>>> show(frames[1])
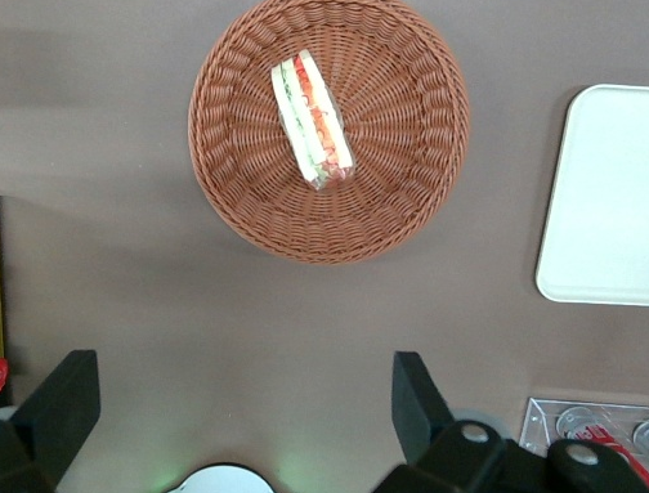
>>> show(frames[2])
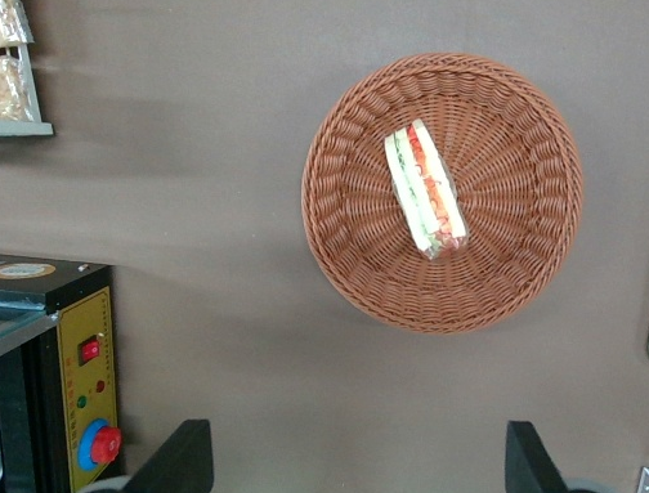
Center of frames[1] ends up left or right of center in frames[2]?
right
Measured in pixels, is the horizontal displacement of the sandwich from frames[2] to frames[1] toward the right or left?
left
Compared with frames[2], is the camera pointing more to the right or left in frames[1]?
right
